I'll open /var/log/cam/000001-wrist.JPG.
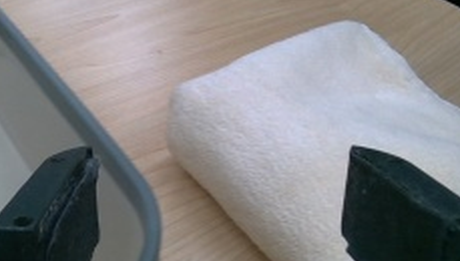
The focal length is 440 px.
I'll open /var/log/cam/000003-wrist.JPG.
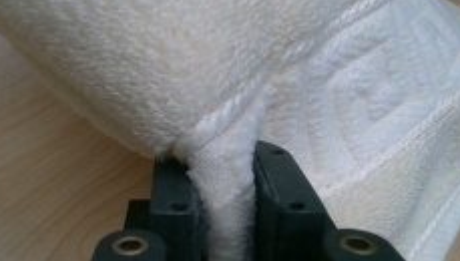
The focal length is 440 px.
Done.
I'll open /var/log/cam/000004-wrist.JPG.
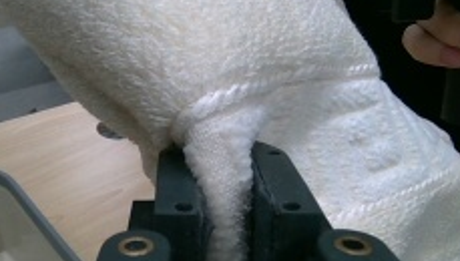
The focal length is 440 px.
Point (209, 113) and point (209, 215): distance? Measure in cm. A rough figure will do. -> 2cm
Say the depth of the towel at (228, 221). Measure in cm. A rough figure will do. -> 9cm
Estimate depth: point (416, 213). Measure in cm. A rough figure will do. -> 13cm
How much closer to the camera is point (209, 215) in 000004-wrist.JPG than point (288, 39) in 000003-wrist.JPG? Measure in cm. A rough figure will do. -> 3cm
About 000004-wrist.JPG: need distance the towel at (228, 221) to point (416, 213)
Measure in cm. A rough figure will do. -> 6cm
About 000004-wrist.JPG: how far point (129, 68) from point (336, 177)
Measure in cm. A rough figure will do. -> 6cm
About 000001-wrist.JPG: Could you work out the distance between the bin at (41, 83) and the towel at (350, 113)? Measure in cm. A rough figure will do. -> 16cm
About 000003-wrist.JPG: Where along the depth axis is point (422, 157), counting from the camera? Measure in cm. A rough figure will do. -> 15cm
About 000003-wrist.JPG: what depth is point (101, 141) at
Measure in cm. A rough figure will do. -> 18cm
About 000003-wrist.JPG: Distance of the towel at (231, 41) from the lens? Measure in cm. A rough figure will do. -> 10cm
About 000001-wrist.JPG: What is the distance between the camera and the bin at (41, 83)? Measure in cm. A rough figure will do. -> 17cm
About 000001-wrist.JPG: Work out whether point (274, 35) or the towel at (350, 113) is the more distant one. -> point (274, 35)
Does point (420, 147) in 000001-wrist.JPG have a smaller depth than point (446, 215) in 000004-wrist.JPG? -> no
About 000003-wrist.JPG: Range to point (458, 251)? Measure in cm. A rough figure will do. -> 22cm
